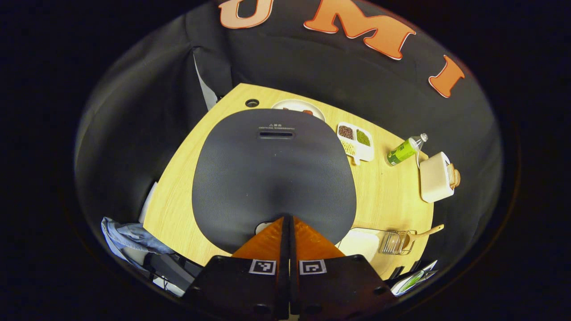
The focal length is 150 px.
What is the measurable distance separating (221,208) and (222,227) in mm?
23

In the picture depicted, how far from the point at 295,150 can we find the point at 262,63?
0.595 meters

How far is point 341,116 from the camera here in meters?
0.548

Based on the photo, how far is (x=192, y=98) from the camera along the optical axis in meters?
0.720

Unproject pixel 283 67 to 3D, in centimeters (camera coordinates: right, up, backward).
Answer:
(-0.5, 45.9, -48.2)

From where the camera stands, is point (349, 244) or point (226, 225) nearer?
point (226, 225)

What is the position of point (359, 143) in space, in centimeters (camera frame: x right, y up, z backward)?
(27.4, 8.2, -46.9)

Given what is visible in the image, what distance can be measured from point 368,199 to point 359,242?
16.7cm

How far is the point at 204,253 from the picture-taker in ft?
0.864

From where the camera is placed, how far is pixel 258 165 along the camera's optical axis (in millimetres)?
158

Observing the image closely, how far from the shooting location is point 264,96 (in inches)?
21.68

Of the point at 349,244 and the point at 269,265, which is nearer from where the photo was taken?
the point at 269,265

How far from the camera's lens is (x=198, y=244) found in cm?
27.3

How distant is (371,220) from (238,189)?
44.1 centimetres

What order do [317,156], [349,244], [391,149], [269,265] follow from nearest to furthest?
[269,265] → [317,156] → [349,244] → [391,149]

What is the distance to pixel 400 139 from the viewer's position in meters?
0.534

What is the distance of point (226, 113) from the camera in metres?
0.484

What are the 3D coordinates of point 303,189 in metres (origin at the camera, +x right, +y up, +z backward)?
(0.021, -0.034, -0.155)

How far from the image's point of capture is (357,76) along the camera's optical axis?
0.392m

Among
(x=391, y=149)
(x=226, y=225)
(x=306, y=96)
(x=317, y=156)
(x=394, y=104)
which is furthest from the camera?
(x=306, y=96)

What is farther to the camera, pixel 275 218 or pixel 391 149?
pixel 391 149

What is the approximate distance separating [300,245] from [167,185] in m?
0.453

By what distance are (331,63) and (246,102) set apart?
381 mm
